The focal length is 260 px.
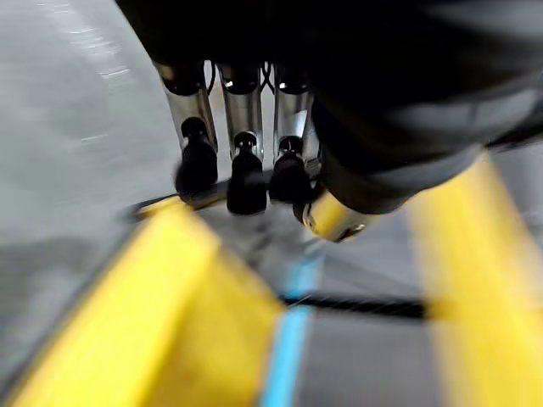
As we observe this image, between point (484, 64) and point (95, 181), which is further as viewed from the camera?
point (95, 181)

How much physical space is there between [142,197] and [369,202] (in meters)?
0.693

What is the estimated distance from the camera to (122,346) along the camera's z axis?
1.331ft

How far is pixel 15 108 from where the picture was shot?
0.447 metres

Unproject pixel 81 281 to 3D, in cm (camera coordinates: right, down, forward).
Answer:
(-41.2, 15.2, 53.3)

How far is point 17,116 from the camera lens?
447 mm

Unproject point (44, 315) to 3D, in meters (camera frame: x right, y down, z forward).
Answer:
(-0.443, 0.202, 0.479)

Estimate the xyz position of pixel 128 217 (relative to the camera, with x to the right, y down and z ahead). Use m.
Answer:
(-0.366, 0.019, 0.625)

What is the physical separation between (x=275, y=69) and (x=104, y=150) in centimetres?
62.9

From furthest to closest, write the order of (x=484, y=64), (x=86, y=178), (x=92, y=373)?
(x=86, y=178)
(x=92, y=373)
(x=484, y=64)

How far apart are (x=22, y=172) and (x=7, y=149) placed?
0.042 meters

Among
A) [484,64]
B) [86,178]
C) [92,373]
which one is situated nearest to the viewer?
[484,64]

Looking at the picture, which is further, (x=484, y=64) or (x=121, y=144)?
(x=121, y=144)

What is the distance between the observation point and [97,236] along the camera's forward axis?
1.862 ft

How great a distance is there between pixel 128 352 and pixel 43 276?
0.241m

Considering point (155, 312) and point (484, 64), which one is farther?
point (155, 312)

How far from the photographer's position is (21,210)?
17.79 inches

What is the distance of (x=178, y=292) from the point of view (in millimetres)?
508

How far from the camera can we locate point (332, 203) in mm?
87

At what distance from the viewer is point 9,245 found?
0.445 meters

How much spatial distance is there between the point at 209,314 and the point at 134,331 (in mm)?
169

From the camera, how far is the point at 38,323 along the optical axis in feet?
1.547

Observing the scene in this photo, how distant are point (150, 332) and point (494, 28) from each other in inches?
21.29
